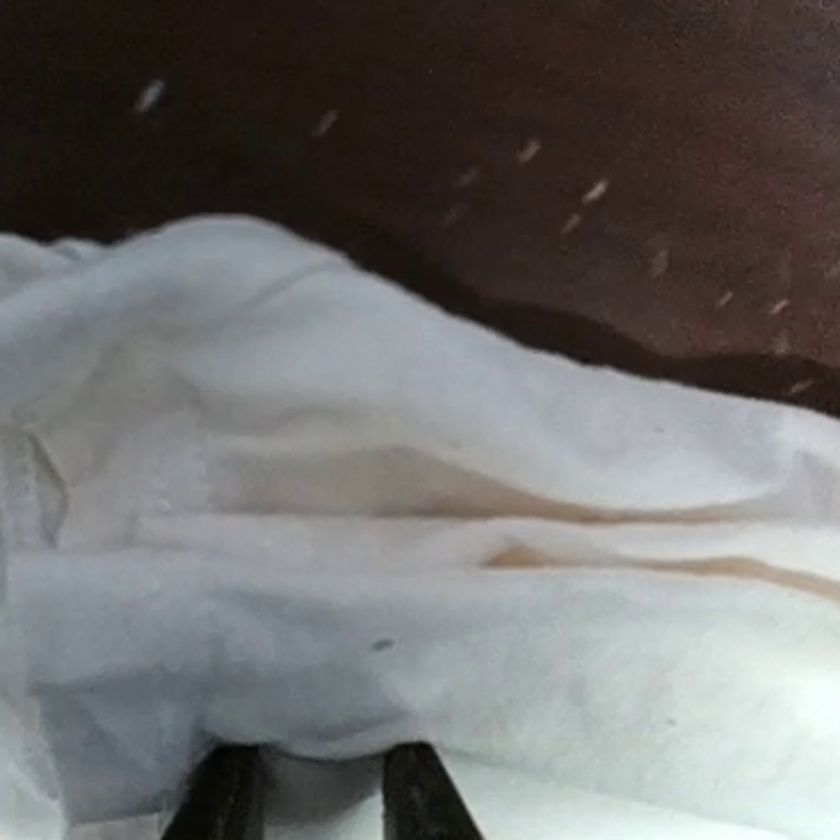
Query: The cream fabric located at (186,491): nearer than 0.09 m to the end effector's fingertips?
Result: yes
